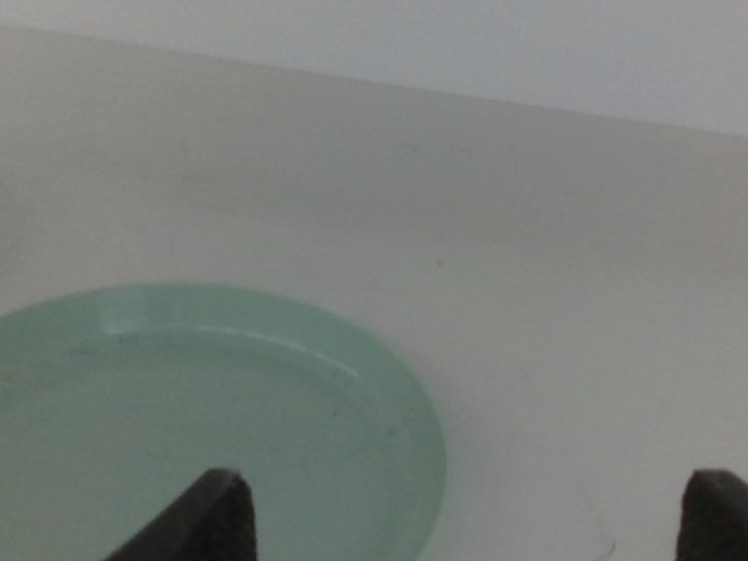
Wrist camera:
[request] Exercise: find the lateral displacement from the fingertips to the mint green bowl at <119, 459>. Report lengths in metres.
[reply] Should be 0.111 m left.
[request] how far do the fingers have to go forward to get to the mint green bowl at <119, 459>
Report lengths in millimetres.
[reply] 176 mm in the pointing direction.
